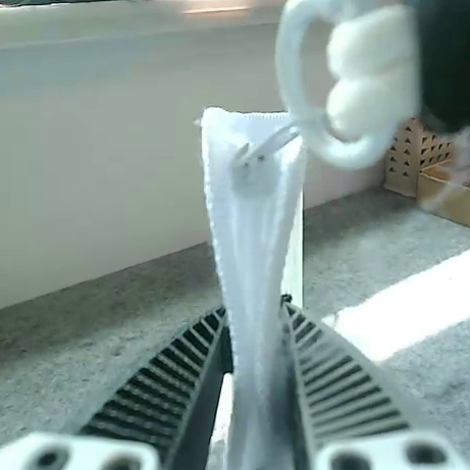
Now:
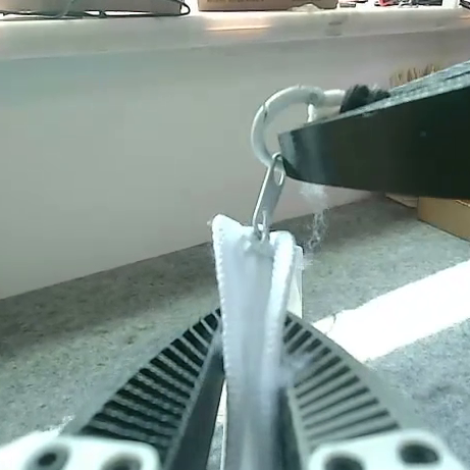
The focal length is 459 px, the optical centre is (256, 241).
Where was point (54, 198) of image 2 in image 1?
[32, 205]
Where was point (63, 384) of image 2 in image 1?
[46, 404]
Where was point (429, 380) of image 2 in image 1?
[442, 377]
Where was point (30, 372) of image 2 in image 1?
[10, 392]
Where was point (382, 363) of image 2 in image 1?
[390, 362]
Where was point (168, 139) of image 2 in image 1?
[151, 136]
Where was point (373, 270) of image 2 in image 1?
[374, 264]
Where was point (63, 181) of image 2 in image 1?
[41, 187]
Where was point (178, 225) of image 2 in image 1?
[167, 228]
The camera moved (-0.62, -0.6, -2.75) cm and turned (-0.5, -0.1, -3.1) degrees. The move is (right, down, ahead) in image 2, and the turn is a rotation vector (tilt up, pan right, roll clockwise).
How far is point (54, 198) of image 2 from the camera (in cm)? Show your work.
Same point in image 1: (32, 205)
Lens distortion: small
With the camera's turn undone = (32, 205) rotated by (0.5, 0.1, 3.1) degrees = (35, 189)
Disparity in x = 35 − 54 = -19 px
Pixels from centre = 35 − 256 = -221 px
Depth = (focal length × move right − pixels from centre × move ahead) ÷ disparity = (459 × (-0.62) − (-221) × (-2.75)) ÷ (-19) = (-284.58 − 607.75) ÷ (-19) = -892.33 ÷ (-19) = 47.0 cm
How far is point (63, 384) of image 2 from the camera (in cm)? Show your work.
Same point in image 1: (46, 404)
Lens distortion: small
With the camera's turn undone = (46, 404) rotated by (0.5, 0.1, 3.1) degrees = (39, 388)
Disparity in x = 39 − 63 = -24 px
Pixels from centre = 39 − 256 = -217 px
Depth = (focal length × move right − pixels from centre × move ahead) ÷ disparity = (459 × (-0.62) − (-217) × (-2.75)) ÷ (-24) = (-284.58 − 596.75) ÷ (-24) = -881.33 ÷ (-24) = 36.7 cm
